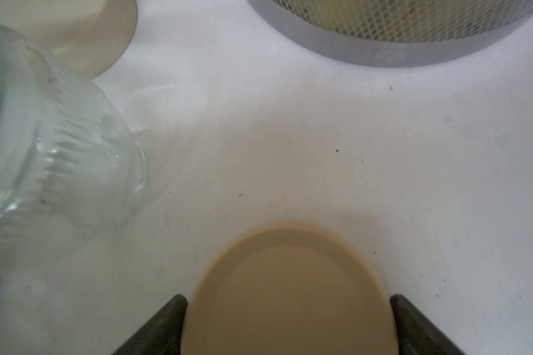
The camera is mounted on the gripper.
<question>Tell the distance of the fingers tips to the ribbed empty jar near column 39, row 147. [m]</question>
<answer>0.099m</answer>
